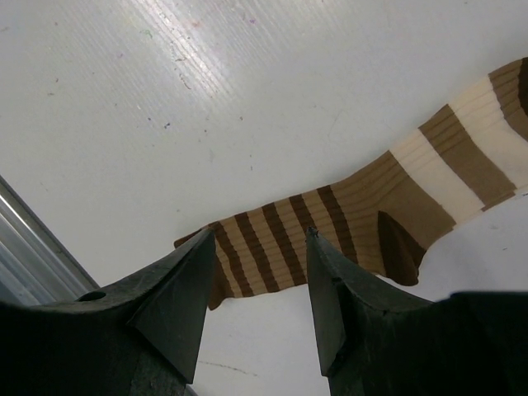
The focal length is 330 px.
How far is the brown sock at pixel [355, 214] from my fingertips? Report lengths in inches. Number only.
4.8

